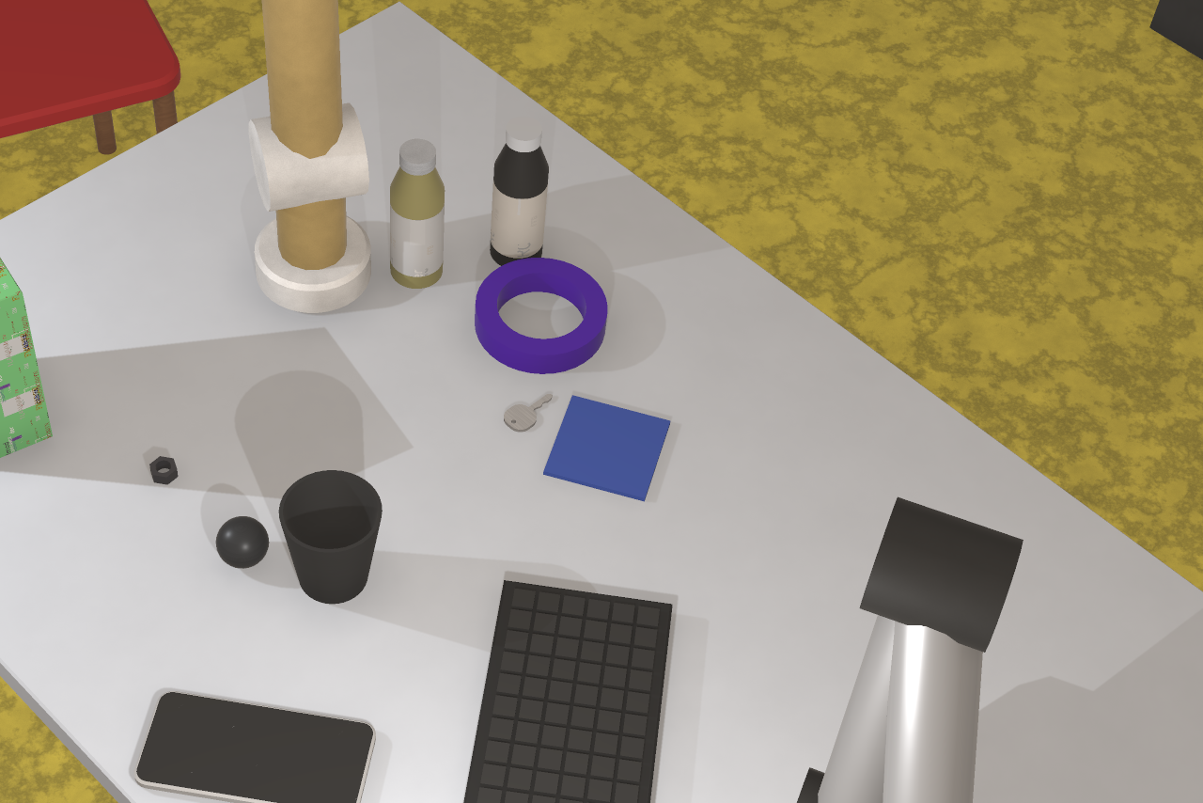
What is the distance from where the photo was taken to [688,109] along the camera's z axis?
321.2 cm

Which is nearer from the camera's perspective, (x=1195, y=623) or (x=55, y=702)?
(x=55, y=702)

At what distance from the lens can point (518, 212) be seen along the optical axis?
1687mm

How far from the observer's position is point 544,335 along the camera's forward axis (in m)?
1.696

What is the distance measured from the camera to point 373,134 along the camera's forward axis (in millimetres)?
1838

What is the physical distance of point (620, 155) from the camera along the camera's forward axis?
312.9cm

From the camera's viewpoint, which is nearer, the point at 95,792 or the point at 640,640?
the point at 640,640

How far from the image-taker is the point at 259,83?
187.1 centimetres

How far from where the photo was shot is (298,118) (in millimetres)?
1548

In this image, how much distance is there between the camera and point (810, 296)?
2965mm

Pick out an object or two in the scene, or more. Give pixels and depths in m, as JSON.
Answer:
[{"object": "bottle", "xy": [416, 217], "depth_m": 1.652}]

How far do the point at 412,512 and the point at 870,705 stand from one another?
0.515 meters

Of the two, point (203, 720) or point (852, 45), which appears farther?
point (852, 45)

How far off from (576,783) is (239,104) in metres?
0.774

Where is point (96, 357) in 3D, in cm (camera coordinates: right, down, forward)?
(-41.7, -3.6, 164.0)

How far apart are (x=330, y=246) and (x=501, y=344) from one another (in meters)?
0.165

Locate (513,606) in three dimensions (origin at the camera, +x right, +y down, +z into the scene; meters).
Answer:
(-0.066, 0.155, 1.496)

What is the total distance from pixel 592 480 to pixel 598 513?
1.22 inches
